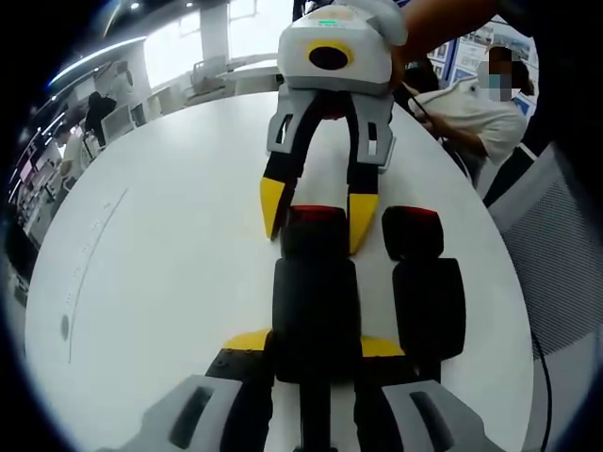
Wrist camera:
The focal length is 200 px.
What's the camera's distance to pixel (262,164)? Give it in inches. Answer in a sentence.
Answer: Pixel (262,164) sits 9.0 in from the camera.
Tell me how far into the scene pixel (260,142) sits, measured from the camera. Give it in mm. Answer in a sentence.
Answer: The estimated depth of pixel (260,142) from the camera is 264 mm.
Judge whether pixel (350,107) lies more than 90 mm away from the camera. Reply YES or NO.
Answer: YES
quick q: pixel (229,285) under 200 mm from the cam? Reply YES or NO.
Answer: YES
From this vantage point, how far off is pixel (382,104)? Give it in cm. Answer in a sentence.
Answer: The distance from the camera to pixel (382,104) is 12.1 cm.
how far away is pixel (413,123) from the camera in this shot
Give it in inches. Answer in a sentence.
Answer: Along the camera's viewing axis, pixel (413,123) is 14.4 in out.
